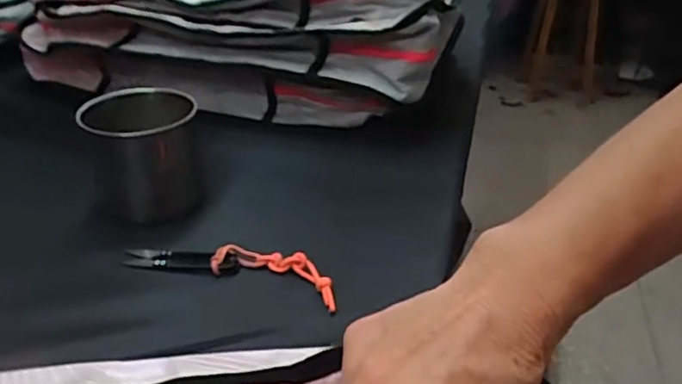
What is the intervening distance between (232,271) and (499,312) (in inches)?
11.22

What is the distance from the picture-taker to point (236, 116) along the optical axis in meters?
0.751

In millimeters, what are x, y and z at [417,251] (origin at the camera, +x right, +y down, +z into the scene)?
(79, 62, 634)

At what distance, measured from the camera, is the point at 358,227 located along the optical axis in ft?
2.070

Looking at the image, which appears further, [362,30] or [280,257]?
[362,30]

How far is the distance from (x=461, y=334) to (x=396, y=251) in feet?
1.267

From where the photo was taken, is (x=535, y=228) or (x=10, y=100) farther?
(x=10, y=100)

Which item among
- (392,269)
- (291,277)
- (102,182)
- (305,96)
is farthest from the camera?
(305,96)

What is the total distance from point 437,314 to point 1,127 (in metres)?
0.637

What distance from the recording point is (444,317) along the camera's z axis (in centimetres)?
25.8

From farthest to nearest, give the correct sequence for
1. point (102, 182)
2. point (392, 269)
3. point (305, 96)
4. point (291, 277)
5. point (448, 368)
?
point (305, 96) → point (392, 269) → point (102, 182) → point (291, 277) → point (448, 368)

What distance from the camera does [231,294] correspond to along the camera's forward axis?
0.479m

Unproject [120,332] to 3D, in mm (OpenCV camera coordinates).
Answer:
(-163, 104, 454)

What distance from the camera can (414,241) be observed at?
63.1cm

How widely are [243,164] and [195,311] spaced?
0.230m

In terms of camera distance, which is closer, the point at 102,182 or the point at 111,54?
the point at 102,182

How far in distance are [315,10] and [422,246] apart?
0.987 feet

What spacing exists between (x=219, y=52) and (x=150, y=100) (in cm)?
14.2

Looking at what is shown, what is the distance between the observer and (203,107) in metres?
0.778

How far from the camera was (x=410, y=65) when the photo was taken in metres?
0.646

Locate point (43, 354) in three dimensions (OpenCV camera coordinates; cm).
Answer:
(-21.8, 11.9, 44.9)

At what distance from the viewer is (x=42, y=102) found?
0.763m

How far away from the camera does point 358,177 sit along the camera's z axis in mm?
623
